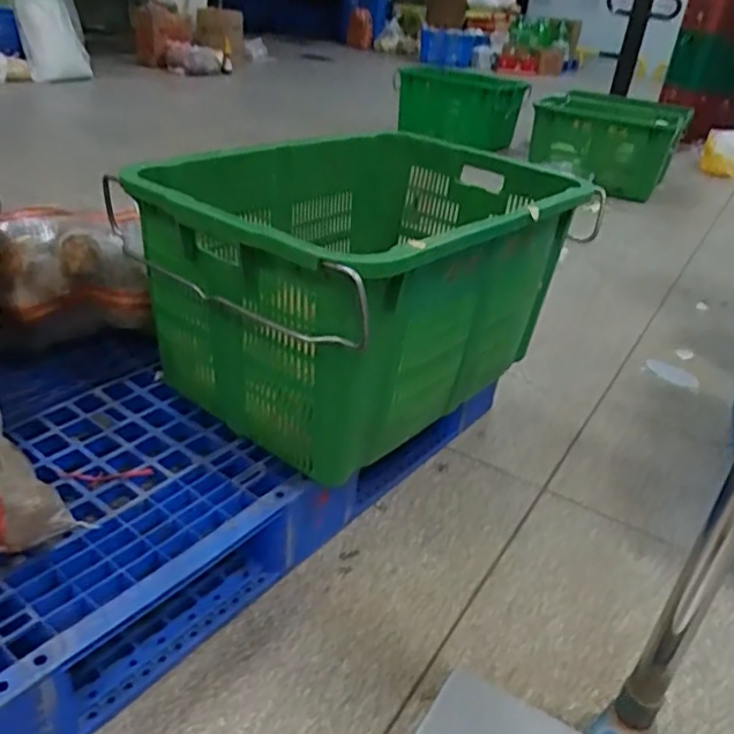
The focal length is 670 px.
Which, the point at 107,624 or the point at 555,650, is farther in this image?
the point at 555,650

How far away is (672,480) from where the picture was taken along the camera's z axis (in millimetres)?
1269

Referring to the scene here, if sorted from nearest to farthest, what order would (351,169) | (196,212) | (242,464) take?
(196,212) → (242,464) → (351,169)

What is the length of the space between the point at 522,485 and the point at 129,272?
2.642 ft

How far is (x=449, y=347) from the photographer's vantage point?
3.118 feet

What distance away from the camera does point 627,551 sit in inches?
43.35

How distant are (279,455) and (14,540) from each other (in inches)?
13.94

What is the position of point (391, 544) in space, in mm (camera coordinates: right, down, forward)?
(40, 284, 1073)

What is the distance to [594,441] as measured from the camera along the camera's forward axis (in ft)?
4.54

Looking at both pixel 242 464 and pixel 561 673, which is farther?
pixel 242 464

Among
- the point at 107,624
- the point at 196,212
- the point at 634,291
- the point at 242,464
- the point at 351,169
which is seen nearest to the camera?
the point at 107,624

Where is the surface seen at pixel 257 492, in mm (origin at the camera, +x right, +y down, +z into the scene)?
(-154, 177, 943)

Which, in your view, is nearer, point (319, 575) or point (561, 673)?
point (561, 673)

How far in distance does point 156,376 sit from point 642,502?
905mm

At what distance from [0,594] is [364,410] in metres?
0.48

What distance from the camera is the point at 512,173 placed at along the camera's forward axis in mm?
1276

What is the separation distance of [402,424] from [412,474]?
0.911ft

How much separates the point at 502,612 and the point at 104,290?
0.85 metres

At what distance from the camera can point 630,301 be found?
6.929ft

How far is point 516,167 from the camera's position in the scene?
127.4cm

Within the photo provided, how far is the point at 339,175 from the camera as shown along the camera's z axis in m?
1.29

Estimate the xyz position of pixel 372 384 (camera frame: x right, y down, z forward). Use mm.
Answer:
(7, 24, 878)

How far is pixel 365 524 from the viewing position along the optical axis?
1118 millimetres
